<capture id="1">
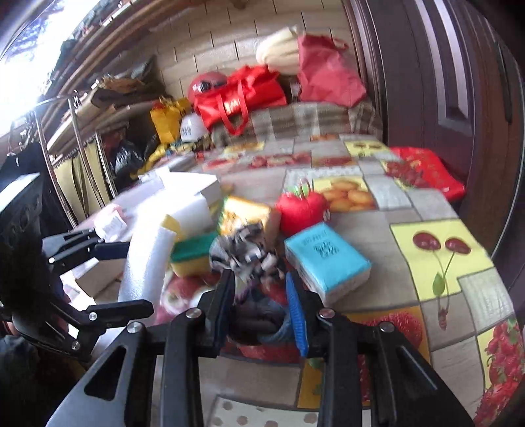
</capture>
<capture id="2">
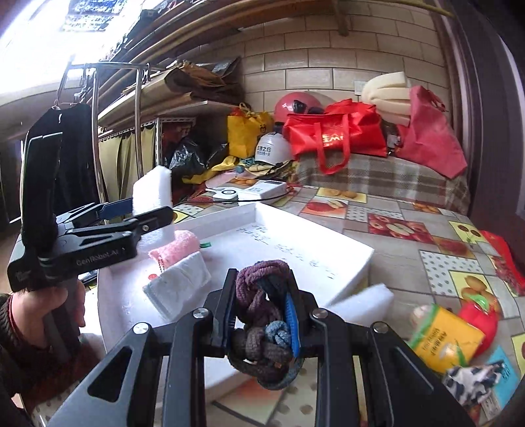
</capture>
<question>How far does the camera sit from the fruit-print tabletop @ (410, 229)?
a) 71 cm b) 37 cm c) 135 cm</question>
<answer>b</answer>
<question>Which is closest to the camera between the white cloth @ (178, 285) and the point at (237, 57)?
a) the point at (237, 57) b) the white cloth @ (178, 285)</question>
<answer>b</answer>
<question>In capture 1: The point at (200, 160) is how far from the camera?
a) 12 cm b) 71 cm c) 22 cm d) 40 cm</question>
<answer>b</answer>
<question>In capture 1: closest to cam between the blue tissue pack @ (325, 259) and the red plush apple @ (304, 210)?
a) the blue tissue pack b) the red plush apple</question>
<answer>a</answer>
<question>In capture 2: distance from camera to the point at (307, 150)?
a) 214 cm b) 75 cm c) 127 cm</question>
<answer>b</answer>
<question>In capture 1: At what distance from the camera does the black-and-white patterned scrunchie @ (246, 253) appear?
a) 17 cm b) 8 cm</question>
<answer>a</answer>
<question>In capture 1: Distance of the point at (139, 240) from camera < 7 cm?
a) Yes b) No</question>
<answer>b</answer>
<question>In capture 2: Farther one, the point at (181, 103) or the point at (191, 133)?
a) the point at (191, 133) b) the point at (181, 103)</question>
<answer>a</answer>
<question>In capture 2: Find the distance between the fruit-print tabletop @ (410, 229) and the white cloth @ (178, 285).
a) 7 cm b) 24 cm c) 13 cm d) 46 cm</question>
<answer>d</answer>
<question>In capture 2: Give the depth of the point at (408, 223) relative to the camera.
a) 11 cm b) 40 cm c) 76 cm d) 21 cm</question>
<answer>b</answer>
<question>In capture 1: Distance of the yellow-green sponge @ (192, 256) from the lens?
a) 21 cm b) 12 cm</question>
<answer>a</answer>
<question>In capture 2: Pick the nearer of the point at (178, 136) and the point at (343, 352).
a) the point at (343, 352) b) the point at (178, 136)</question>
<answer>a</answer>
